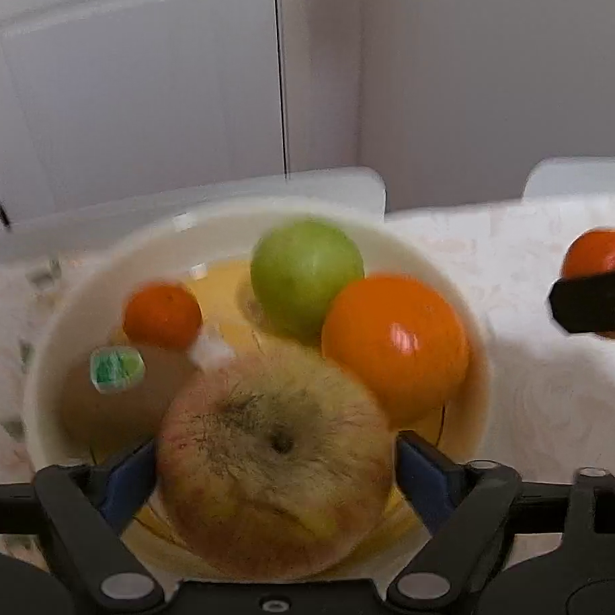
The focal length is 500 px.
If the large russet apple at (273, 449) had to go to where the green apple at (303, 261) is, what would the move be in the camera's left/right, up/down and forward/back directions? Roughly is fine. Right: 1 cm, then up: 6 cm, then forward: 9 cm
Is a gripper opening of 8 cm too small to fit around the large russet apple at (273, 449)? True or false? False
